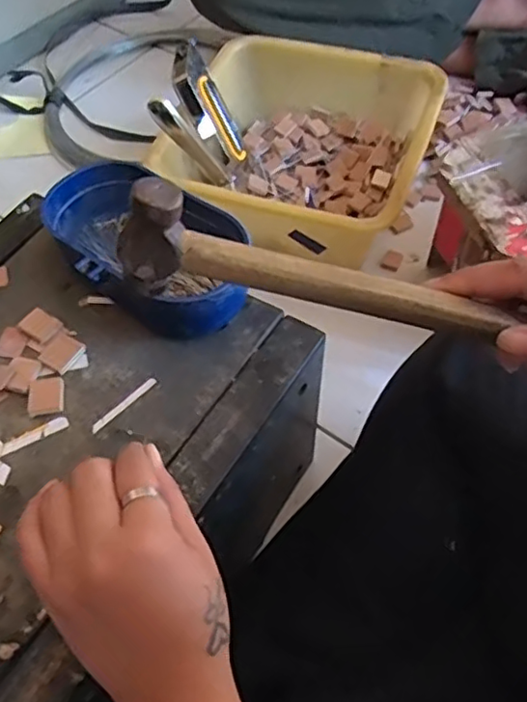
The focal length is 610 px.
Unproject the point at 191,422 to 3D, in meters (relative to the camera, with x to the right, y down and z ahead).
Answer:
(-0.044, 0.044, 0.375)

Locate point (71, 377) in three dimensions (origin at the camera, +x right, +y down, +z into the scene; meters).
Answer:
(-0.125, 0.017, 0.398)

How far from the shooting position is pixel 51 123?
0.874 meters

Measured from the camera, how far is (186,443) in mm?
368

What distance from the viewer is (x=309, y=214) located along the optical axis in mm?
588

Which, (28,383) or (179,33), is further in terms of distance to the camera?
(179,33)

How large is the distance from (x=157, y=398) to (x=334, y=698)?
227 millimetres

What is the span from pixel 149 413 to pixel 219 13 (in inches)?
25.93

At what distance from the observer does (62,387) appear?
0.391 m

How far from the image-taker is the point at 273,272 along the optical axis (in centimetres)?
24.7

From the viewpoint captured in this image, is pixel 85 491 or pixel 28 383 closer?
pixel 85 491

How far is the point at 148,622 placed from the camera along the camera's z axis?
0.825 feet

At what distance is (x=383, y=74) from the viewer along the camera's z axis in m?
0.719

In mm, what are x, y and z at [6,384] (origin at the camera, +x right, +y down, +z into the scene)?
(-164, 21, 388)

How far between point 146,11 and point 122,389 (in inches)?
35.19

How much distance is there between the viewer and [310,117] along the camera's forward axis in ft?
2.537

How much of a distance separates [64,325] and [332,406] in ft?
0.948

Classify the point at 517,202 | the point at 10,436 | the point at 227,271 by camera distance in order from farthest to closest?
the point at 517,202
the point at 10,436
the point at 227,271

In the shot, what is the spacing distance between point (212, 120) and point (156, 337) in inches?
13.88

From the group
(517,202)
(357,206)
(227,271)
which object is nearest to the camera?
(227,271)

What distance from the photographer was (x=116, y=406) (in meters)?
0.383

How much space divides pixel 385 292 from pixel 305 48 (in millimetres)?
588
